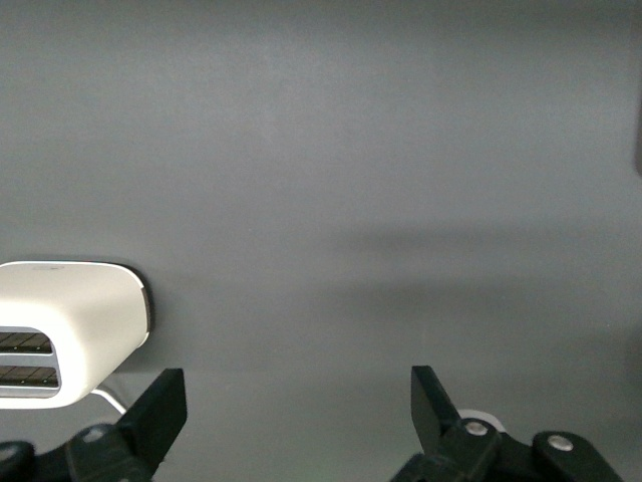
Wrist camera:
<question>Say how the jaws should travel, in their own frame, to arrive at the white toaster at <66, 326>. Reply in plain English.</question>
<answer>Measured from the fingertips in the gripper's frame, the white toaster at <66, 326> lies 0.270 meters to the left, 0.048 meters down and 0.251 meters forward.</answer>
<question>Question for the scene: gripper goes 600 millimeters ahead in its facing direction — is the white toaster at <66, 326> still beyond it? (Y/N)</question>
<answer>N</answer>
